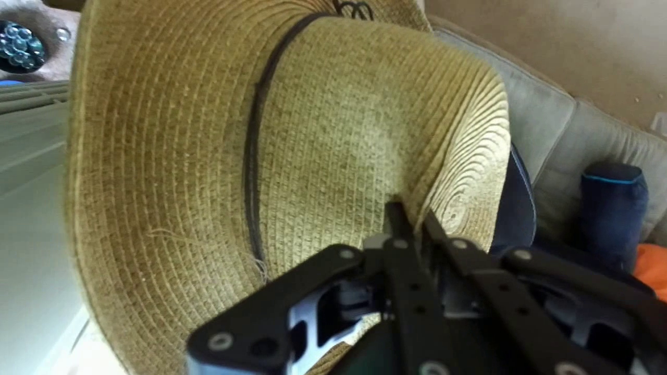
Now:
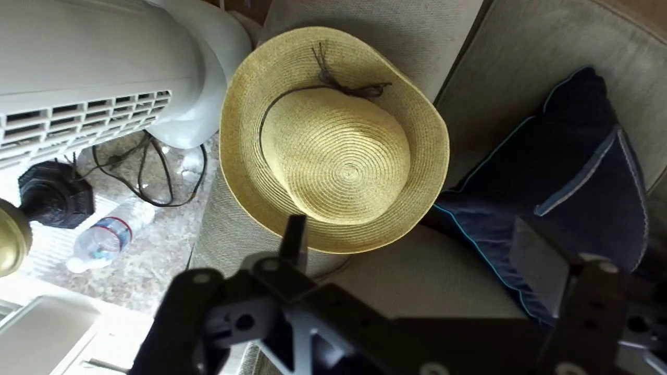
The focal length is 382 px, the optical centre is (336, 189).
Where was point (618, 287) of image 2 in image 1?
on the gripper
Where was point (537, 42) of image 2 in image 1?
hidden
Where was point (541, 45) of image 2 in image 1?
hidden
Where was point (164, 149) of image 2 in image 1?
hidden
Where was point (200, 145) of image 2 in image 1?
hidden
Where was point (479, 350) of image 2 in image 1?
on the gripper
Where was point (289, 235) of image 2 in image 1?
on the gripper
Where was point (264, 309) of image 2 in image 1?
on the gripper
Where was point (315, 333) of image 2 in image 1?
on the gripper
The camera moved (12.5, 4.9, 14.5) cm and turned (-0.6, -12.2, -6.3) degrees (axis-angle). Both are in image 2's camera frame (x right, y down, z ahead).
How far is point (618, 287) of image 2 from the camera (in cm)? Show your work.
Same point in image 1: it moves with the camera, so can't triangulate
Estimated depth ~ 10.4 cm
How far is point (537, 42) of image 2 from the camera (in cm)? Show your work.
Same point in image 1: hidden, so can't triangulate
Estimated depth ~ 70.4 cm
